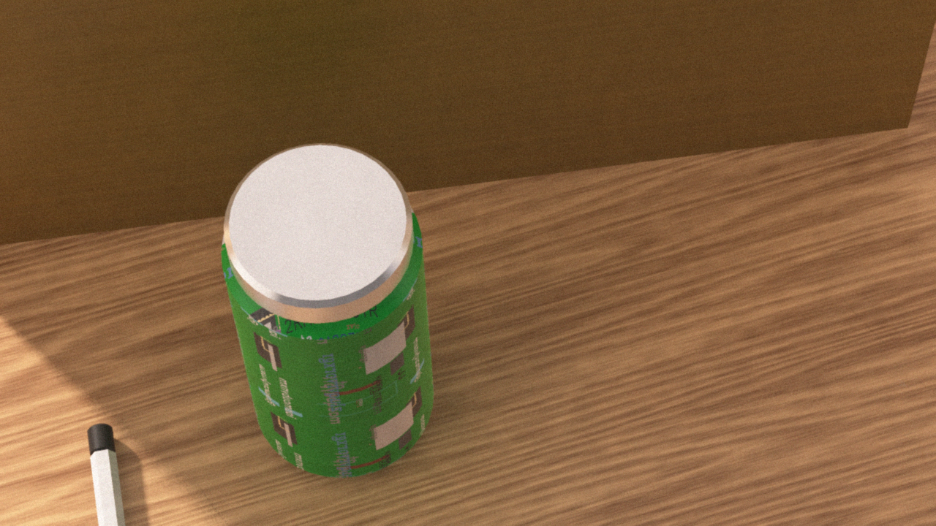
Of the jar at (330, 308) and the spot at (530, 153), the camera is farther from the spot at (530, 153).
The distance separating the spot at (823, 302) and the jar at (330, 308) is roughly 9.6in.
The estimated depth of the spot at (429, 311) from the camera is 39.2in.
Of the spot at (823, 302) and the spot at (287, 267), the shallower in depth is the spot at (287, 267).
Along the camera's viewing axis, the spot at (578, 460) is 38.0in out.
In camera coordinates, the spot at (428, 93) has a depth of 37.7in.
